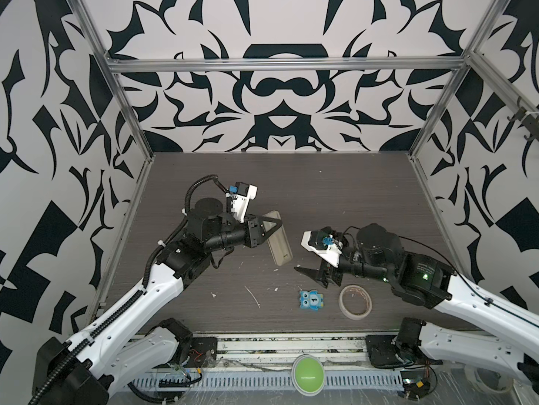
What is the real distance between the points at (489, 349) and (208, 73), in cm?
104.7
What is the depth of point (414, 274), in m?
0.49
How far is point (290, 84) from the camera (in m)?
1.02
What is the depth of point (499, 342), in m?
0.53
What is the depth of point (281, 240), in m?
0.69
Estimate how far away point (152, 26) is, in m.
0.86
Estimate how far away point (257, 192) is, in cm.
65.6
